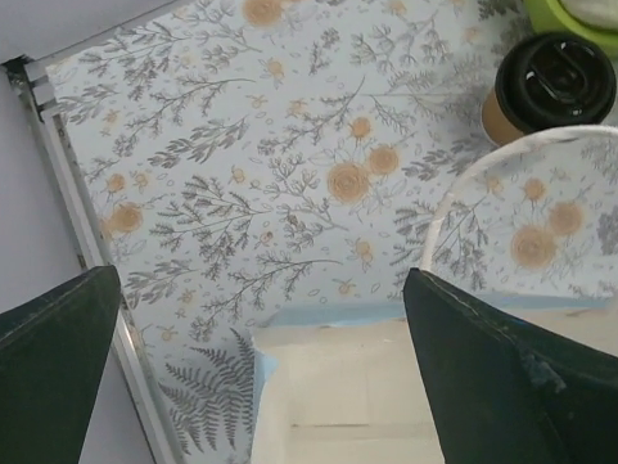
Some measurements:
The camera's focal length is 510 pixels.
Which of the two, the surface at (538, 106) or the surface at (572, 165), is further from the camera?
I think the surface at (572, 165).

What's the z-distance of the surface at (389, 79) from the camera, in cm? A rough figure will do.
Its depth is about 51cm.

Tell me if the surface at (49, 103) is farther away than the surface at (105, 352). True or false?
true

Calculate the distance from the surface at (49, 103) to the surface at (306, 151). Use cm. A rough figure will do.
Around 29cm.

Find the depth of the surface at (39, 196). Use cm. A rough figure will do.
50cm.

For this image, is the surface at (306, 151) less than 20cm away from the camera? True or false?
false

